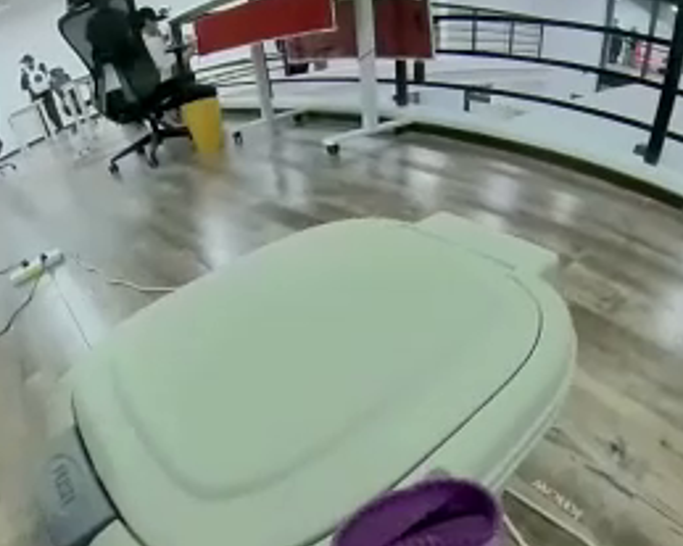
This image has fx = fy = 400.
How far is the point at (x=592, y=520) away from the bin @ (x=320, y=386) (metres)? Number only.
0.54
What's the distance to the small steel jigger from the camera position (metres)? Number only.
not in view
